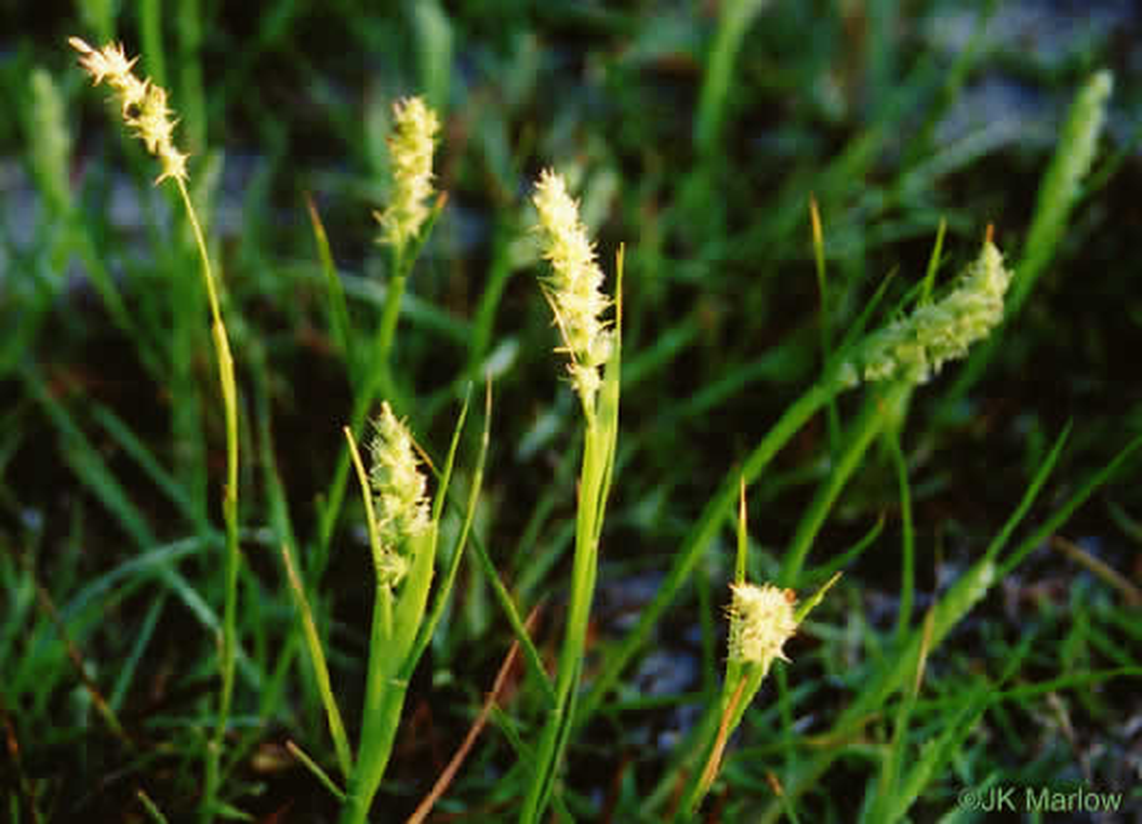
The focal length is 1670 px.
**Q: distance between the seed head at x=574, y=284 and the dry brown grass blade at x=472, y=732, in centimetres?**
~12.1 cm

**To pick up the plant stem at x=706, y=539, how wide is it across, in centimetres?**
~0.5 cm

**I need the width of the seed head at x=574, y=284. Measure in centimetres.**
~1.2 cm

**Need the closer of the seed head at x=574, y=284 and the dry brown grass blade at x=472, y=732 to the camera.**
The seed head

